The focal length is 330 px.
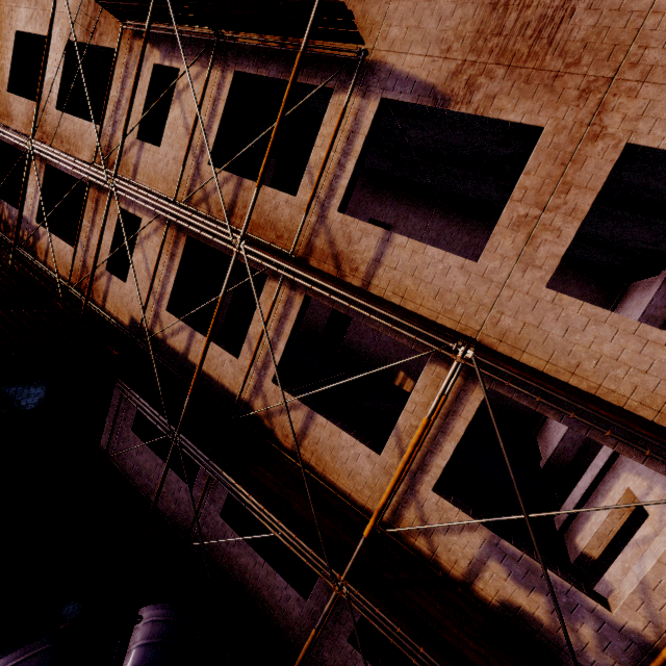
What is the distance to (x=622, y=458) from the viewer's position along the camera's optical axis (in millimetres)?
7684

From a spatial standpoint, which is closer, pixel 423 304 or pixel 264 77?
pixel 423 304

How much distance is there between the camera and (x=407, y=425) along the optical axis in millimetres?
6262

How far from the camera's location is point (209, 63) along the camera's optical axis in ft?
25.8

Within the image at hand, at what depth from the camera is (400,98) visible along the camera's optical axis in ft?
20.1

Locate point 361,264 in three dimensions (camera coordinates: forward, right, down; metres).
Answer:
(6.57, 0.56, -1.34)

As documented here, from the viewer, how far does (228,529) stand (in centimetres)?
846

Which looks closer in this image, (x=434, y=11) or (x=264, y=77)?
(x=434, y=11)

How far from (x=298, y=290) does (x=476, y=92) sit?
473cm

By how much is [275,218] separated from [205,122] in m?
3.41

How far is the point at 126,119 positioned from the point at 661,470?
1121 centimetres

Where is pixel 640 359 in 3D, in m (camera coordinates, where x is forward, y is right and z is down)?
(4.70, 4.34, 0.37)

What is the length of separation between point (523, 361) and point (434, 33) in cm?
584

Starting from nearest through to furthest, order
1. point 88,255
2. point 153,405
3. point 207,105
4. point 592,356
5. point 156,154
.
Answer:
point 592,356
point 153,405
point 207,105
point 156,154
point 88,255

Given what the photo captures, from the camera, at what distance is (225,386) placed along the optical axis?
8336 mm

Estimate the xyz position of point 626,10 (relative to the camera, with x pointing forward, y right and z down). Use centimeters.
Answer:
(464, 410, -449)

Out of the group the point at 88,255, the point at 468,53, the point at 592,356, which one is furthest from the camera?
the point at 88,255

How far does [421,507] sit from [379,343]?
358 inches

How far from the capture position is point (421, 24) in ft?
19.3

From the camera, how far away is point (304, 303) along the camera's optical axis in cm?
732

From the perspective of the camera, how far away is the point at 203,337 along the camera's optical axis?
28.3ft

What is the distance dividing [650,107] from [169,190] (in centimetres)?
990

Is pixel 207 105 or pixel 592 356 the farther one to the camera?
pixel 207 105
